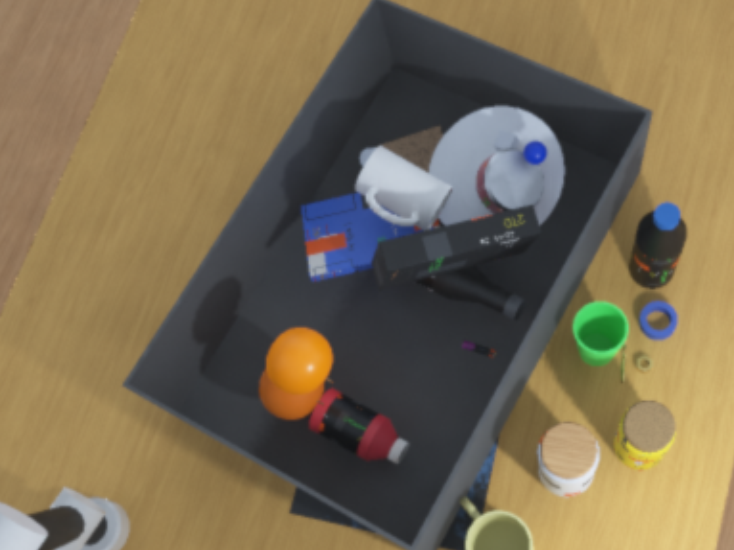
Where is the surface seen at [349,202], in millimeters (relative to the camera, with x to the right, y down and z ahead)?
(-22, -97, 1317)

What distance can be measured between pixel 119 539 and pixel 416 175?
59.8 centimetres

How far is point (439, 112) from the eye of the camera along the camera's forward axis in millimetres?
1417

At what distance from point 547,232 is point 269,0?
581mm

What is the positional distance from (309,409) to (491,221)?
0.328 metres

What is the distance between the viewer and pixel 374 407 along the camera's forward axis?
4.215 ft

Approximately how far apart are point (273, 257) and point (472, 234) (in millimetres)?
340

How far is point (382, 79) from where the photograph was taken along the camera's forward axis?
1436 mm

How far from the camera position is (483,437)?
1137 mm

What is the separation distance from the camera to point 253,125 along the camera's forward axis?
1465 millimetres

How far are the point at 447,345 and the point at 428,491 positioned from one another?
0.635 ft

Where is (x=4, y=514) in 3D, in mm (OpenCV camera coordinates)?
(-319, 212, 883)

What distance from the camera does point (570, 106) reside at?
4.167 feet

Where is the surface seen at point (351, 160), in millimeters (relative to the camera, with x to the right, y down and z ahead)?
(-21, -165, 1415)

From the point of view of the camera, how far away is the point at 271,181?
1268 mm

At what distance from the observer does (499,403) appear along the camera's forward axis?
3.685 feet

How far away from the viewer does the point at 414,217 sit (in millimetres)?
1204
